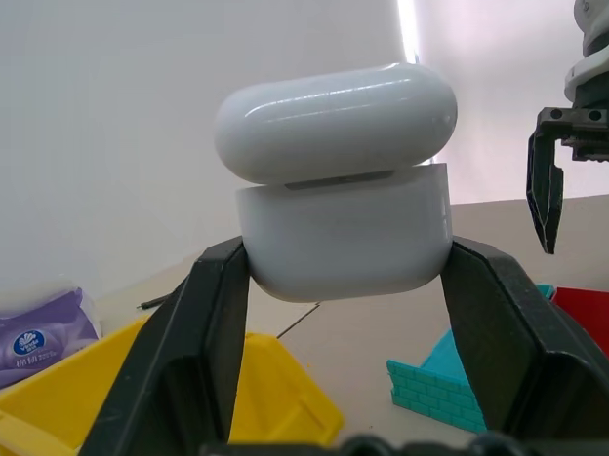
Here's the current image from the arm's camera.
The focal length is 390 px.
Query: does the point at [395, 426] sit further than 0.5 metres away from the lens
Return a boolean.
Result: False
Query: The point at [239, 9] and the rounded glossy white case at [341, 237]: which is further from the camera? Use a full sentence.
Result: Of the point at [239, 9] and the rounded glossy white case at [341, 237], the one sitting further away is the point at [239, 9].
Query: Which lies at a shorter distance from the camera: the point at [330, 408] or the point at [429, 149]? Use a full sentence.
Result: Of the point at [429, 149] and the point at [330, 408], the one nearer the lens is the point at [429, 149].
Query: What's the z-distance of the point at [401, 117] from the camera? Use a full sentence.
Result: The point at [401, 117] appears at a camera distance of 0.072 metres.
Query: What's the camera depth reading for the point at [418, 220]? Tell me briefly.
Result: The point at [418, 220] sits 0.085 metres from the camera.
Query: Tell me the distance from the viewpoint to the point at [436, 217]. Use a full sentence.
Result: Seen from the camera, the point at [436, 217] lies at a depth of 0.085 metres.
Query: Estimate, in the real 3D scene, the distance from the rounded glossy white case at [341, 237] to the point at [401, 117]. Reply in plain English.
Result: Straight-line distance, the rounded glossy white case at [341, 237] to the point at [401, 117]: 0.029 metres.
